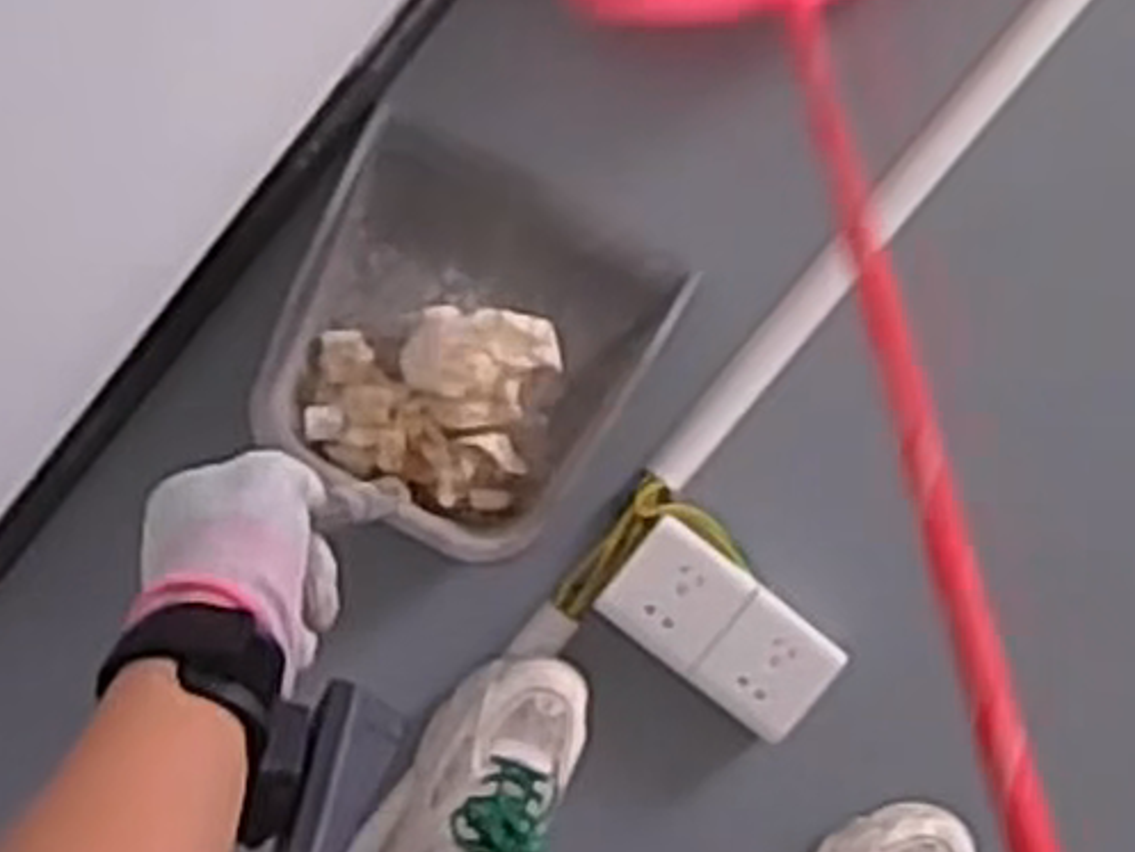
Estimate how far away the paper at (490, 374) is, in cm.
122.5
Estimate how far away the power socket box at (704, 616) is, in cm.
128.8
